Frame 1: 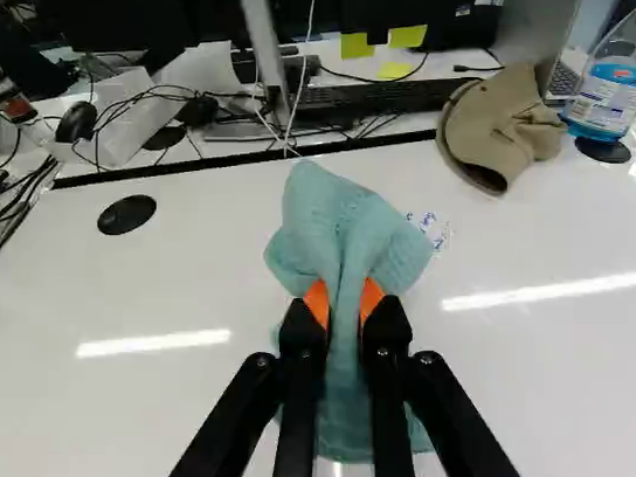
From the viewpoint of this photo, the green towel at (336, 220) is 162 millimeters away.
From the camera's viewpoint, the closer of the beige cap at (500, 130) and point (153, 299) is point (153, 299).
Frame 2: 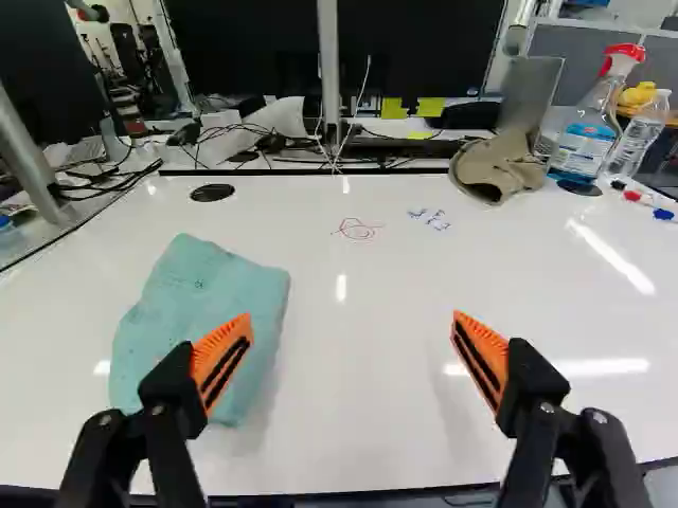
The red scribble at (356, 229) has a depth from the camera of 436 millimeters.
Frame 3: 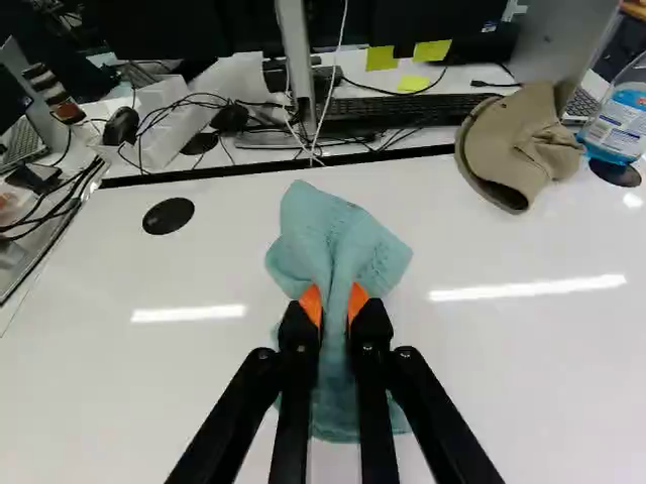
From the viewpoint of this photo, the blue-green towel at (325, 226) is 163 millimeters away.
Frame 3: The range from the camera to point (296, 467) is 79 millimeters.
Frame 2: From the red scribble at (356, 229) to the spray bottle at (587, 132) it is 554 millimeters.
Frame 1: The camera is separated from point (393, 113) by 575 millimeters.
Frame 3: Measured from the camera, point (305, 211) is 165 millimeters away.
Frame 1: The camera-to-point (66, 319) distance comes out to 357 millimeters.
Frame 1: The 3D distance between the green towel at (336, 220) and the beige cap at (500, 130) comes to 461 millimeters.
